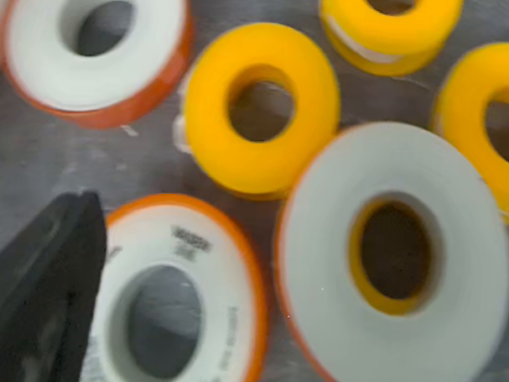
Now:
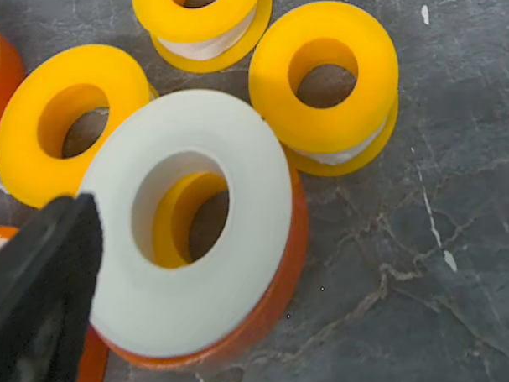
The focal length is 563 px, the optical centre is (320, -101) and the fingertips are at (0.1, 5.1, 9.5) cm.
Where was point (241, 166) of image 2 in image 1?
[460, 226]
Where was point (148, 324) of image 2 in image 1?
[355, 360]
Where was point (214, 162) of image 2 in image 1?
[430, 211]
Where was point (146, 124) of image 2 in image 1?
[361, 149]
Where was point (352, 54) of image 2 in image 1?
out of view
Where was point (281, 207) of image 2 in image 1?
[501, 284]
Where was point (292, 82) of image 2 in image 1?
[483, 123]
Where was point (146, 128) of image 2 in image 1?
[361, 153]
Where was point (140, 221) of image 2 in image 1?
[349, 249]
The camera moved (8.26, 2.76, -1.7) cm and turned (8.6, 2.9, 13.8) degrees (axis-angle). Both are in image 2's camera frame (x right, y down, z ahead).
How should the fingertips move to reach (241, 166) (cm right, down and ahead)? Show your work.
Match in image 1: (460, 226)
Lens distortion: small
With the camera's turn undone = (460, 226) rotated by (-8.6, -2.9, -13.8) degrees = (533, 298)
Shift in x = 533 - 241 = 292 px
Pixels from centre = 533 - 320 = 213 px
Depth = (focal length * move right - pixels from centre * move ahead) / shift = (563 * 8.26 - 213 * (-1.7)) / 292 = (4650.38 - (-362.1)) / 292 = 5012.48 / 292 = 17.2 cm
Right of the camera: about -2.4 cm
Down from the camera: about 7.6 cm
Offset = (right, down, depth) - fingertips = (-2.4, 7.6, 17.2) - (0.1, 5.1, 9.5) = (-2.5, 2.5, 7.7) cm
If I closed now, would that point be between the fingertips? no
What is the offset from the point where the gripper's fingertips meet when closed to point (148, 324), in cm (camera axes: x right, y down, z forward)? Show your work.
Match in image 1: (355, 360)
Lens distortion: small
With the camera's turn undone = (355, 360) rotated by (-8.6, -2.9, -13.8) degrees = (465, 494)
Shift in x = 465 - 148 = 317 px
Pixels from centre = 465 - 320 = 145 px
Depth = (focal length * move right - pixels from centre * move ahead) / shift = (563 * 8.26 - 145 * (-1.7)) / 317 = (4650.38 - (-246.5)) / 317 = 4896.88 / 317 = 15.4 cm
Right of the camera: about -4.7 cm
Down from the camera: about 10.8 cm
Offset = (right, down, depth) - fingertips = (-4.7, 10.8, 15.4) - (0.1, 5.1, 9.5) = (-4.8, 5.7, 5.9) cm
If I closed now, would that point be between the fingertips? no
